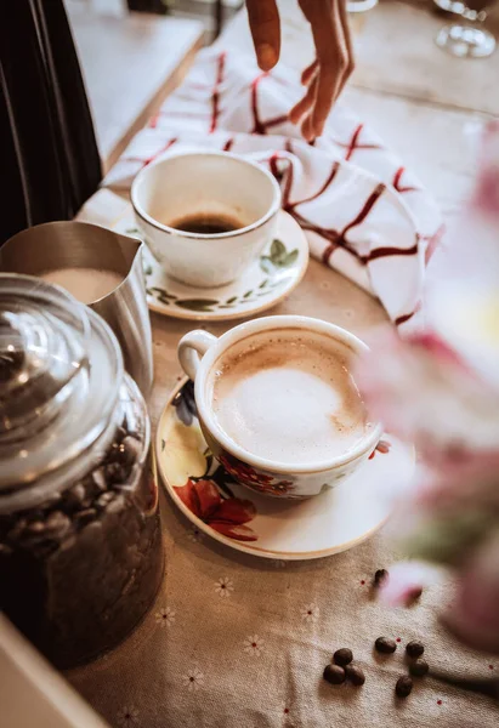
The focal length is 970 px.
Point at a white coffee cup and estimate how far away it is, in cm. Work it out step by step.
Location: (254, 464)
Endpoints: (200, 330), (319, 490)
Apparent size = √((319 − 200)² + (490 − 330)²) = 199 px
True size ≈ 11.8 cm
Distance = focal length × true size ÷ apparent size = 970 × 11.8 ÷ 199 = 57.5 cm
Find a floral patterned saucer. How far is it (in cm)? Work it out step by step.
Location: (273, 513)
Endpoints: (159, 470), (387, 516)
Apparent size = √((387 − 159)² + (516 − 470)²) = 233 px
True size ≈ 14.4 cm
Distance = focal length × true size ÷ apparent size = 970 × 14.4 ÷ 233 = 59.9 cm
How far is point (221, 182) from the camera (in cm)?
77.3
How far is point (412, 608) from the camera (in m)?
0.588
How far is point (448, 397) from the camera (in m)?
0.422
